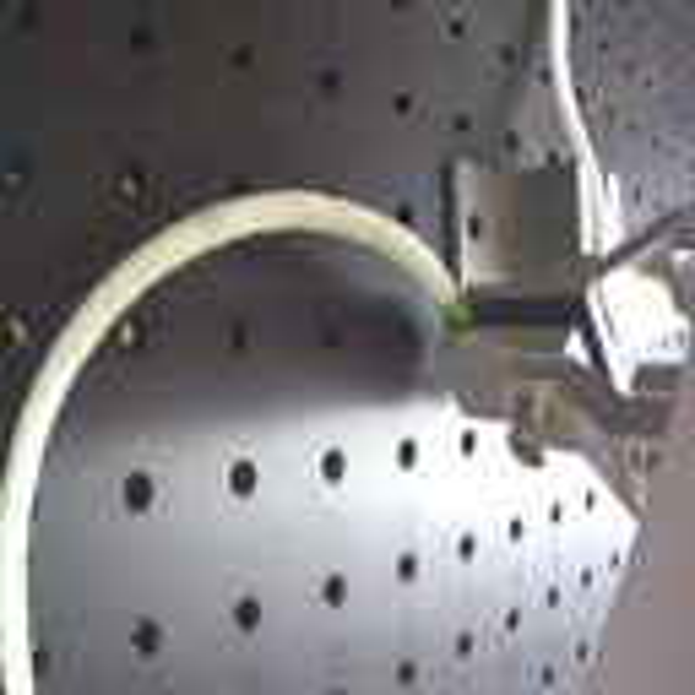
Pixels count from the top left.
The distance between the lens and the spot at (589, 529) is 21.1 cm.
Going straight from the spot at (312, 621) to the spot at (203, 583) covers 3.0 cm.
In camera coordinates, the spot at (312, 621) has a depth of 13.7 cm.
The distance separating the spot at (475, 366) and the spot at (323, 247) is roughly 4.2 cm.
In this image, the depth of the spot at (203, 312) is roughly 12.2 cm.
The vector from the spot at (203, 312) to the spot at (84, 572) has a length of 4.8 cm.
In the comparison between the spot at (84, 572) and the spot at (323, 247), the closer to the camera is the spot at (84, 572).
